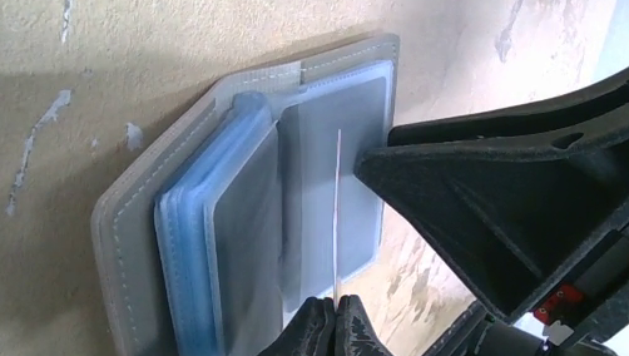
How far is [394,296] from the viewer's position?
0.33 metres

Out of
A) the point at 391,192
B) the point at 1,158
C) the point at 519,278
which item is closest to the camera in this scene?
the point at 1,158

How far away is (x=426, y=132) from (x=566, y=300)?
3.20 inches

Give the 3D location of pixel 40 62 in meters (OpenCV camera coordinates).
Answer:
(-0.057, -0.024, 0.120)

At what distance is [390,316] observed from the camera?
13.17 inches

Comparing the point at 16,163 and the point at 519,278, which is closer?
the point at 16,163

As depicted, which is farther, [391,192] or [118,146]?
[391,192]

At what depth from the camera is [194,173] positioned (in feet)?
0.39

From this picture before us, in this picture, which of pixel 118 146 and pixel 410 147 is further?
pixel 410 147

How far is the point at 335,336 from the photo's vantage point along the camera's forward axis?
0.355 ft

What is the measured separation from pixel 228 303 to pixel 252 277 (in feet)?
0.06

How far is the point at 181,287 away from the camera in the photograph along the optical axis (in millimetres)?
119

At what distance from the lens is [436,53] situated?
268mm

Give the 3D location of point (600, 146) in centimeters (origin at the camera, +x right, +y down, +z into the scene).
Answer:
(7.9, -0.9, 14.2)

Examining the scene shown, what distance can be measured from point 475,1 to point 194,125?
0.20 m

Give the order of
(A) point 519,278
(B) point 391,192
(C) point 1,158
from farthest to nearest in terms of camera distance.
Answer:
(B) point 391,192 > (A) point 519,278 > (C) point 1,158

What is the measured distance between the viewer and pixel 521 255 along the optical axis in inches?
6.68

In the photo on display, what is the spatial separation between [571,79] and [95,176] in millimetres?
520

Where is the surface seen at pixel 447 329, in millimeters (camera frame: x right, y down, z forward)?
(118, 134, 460)

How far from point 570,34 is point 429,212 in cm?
36.4

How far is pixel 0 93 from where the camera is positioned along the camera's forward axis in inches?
4.53

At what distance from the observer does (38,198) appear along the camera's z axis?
128mm

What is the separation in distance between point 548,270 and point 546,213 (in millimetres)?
19
